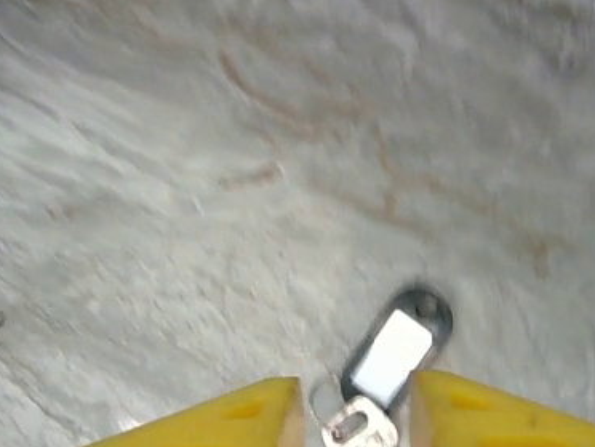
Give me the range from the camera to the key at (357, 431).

Approximately 206 mm

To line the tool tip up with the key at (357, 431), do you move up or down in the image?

Down

